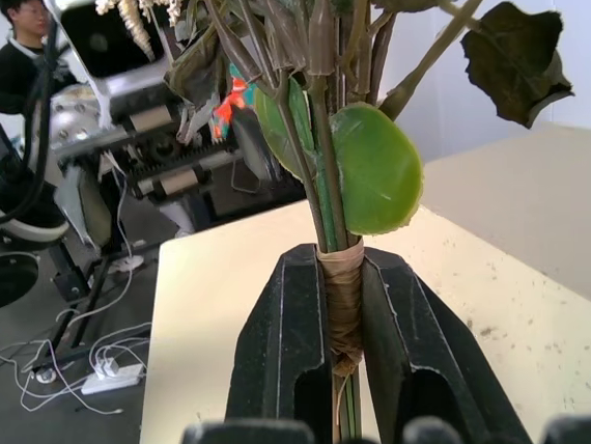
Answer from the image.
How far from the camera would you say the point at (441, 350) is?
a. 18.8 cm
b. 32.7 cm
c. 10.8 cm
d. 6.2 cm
d
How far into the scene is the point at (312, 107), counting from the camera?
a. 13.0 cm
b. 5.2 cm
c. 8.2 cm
c
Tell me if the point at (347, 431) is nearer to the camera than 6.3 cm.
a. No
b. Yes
a
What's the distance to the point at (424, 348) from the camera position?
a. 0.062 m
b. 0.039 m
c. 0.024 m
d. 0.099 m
a
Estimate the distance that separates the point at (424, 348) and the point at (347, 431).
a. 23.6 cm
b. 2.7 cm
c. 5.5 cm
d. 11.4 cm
c
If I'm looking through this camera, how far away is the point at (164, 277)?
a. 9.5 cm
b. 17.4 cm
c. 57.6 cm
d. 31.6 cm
c
